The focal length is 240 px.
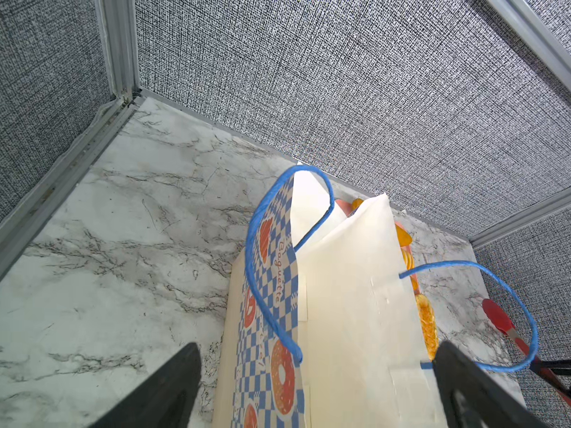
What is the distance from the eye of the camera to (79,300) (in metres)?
0.352

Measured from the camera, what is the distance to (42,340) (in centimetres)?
32.1

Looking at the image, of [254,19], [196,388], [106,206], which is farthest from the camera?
[254,19]

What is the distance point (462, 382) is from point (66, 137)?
0.637 meters

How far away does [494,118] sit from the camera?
541 mm

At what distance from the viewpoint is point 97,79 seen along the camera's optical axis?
1.715 feet

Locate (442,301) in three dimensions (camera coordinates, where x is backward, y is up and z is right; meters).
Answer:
(-0.633, -0.238, 0.455)

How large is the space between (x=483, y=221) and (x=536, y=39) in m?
0.613

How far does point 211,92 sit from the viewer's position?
1.917ft

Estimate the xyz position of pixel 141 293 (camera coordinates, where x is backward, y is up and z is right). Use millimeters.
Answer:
(-380, -110, -208)

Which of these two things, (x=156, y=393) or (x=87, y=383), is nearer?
(x=156, y=393)

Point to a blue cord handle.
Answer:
[251,241]

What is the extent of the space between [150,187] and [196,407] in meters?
0.338

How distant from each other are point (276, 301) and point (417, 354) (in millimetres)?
136

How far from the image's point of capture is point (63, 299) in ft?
1.137

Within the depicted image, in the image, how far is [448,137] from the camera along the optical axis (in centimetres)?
59.9

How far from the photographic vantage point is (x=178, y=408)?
0.283 ft

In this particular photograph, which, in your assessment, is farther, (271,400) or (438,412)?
(271,400)
